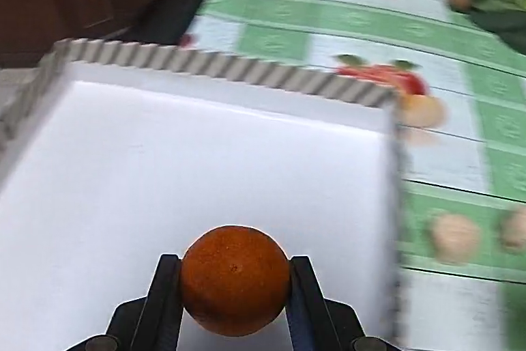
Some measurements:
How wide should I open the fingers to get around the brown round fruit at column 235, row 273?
The brown round fruit at column 235, row 273: about 2.9cm.
